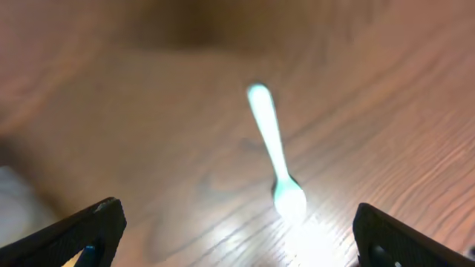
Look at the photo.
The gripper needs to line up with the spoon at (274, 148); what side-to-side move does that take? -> About 4.2 cm to the right, I think.
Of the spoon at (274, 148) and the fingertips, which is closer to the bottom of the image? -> The fingertips are closer to the bottom edge than the spoon at (274, 148).
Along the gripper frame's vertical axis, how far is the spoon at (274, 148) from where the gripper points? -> Go 5.4 cm down.
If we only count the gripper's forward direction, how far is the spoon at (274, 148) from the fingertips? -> Approximately 16.0 cm.
